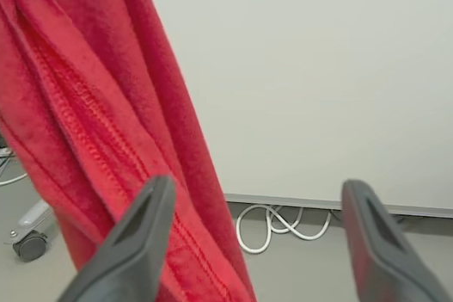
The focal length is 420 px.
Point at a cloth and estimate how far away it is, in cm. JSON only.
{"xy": [87, 93], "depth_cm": 14.0}
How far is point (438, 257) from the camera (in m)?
0.77
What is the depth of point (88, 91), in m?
0.14
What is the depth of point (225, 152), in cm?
81.9
